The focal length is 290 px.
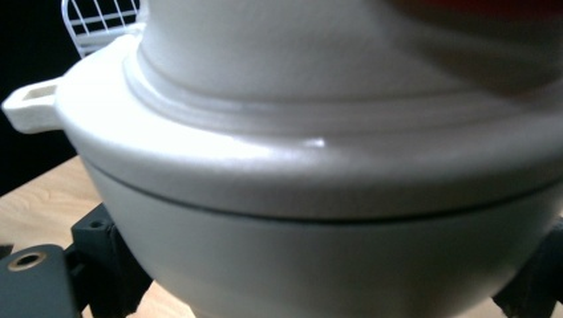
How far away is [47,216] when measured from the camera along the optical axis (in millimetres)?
390

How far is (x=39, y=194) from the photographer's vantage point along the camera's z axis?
44.6cm

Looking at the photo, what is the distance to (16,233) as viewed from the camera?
0.368 meters

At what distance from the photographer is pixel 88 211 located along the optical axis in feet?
1.268

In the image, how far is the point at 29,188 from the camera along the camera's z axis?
1.524 feet
